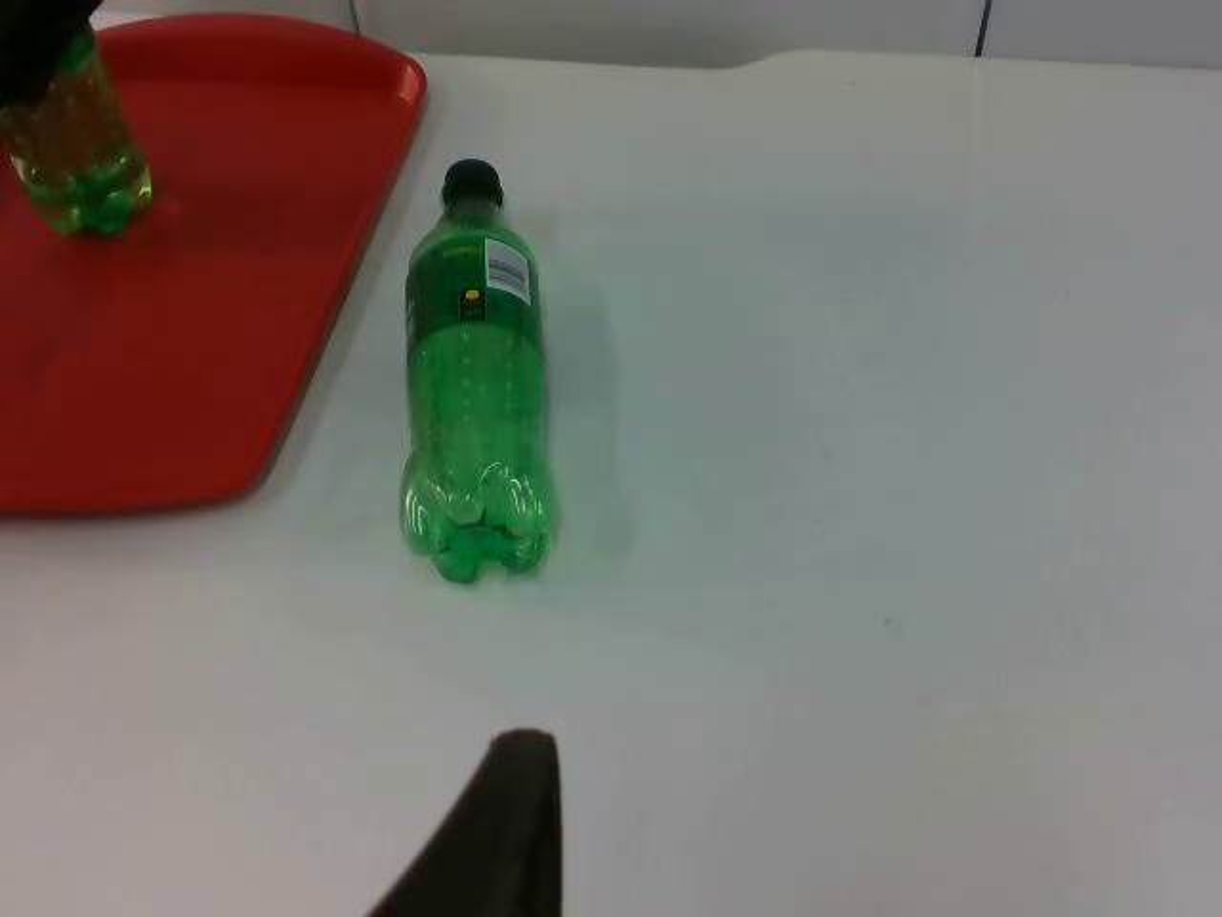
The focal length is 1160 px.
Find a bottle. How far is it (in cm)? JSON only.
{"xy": [478, 501], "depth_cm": 46.4}
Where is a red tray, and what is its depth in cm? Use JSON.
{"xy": [159, 348], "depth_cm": 57.3}
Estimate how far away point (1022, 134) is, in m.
0.660
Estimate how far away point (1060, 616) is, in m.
0.453
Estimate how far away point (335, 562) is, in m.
0.486
